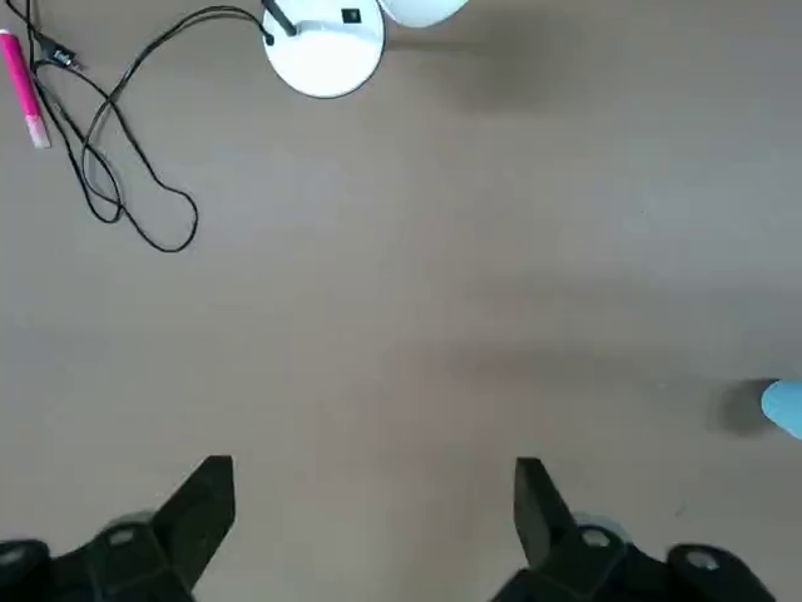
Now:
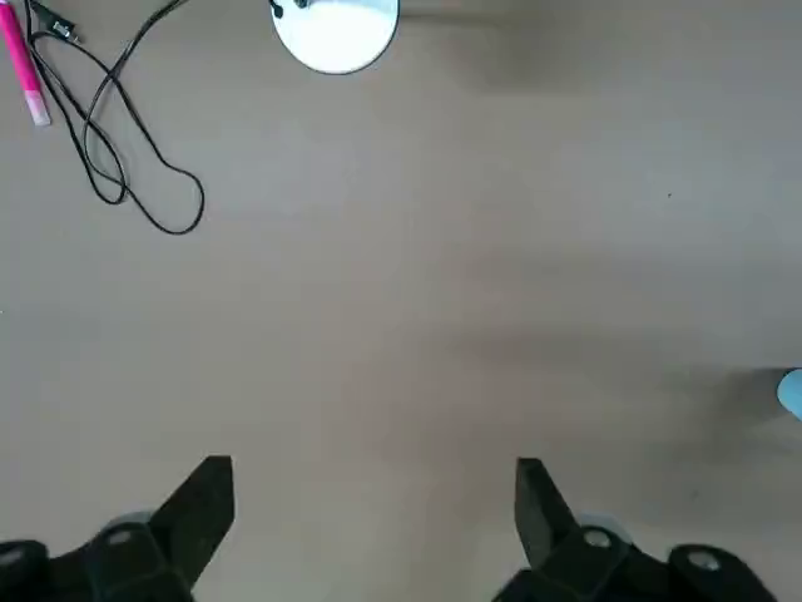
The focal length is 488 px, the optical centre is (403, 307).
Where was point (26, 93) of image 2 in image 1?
[27, 117]
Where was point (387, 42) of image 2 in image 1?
[375, 67]
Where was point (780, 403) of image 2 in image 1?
[764, 416]
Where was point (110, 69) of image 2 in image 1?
[109, 94]
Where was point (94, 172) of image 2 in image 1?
[91, 192]
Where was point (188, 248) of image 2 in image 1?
[181, 265]
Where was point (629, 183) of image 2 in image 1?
[610, 201]
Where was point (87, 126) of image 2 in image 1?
[85, 148]
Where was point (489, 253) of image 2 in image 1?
[475, 270]
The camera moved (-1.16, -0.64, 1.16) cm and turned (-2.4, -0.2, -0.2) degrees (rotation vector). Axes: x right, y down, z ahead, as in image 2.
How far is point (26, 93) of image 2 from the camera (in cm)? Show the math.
Same point in image 1: (27, 117)
Lens distortion: small
Corrected for the turn = (27, 117) rotated by (2.4, 0.2, 0.2) degrees = (24, 92)
Shift in x = 24 - 26 = -2 px, too small to triangulate
Estimated depth ~ 55.3 cm
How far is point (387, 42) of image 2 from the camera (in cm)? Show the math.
Same point in image 1: (375, 67)
Lens distortion: small
Corrected for the turn = (375, 67) rotated by (2.4, 0.2, 0.2) degrees = (377, 41)
Shift in x = 377 - 387 = -10 px
Pixels from centre = 377 - 403 = -26 px
Depth = (focal length * move right - pixels from centre * move ahead) / shift = (488 * (-1.16) - (-26) * 1.16) / (-10) = (-566.08 - (-30.16)) / (-10) = -535.92 / (-10) = 53.6 cm
